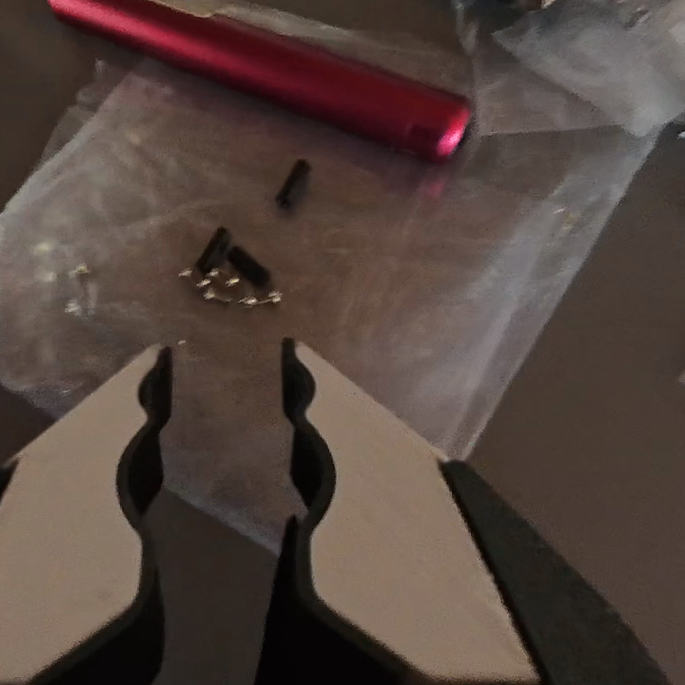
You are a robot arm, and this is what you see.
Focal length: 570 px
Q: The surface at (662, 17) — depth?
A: approx. 21.3 centimetres
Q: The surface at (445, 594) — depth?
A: approx. 7.3 centimetres
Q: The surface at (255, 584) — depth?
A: approx. 15.8 centimetres
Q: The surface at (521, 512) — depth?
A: approx. 16.8 centimetres
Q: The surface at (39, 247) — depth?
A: approx. 19.3 centimetres
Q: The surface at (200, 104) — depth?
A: approx. 21.4 centimetres
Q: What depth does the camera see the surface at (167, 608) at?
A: approx. 15.4 centimetres
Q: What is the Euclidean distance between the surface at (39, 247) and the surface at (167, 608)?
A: approx. 13.3 centimetres
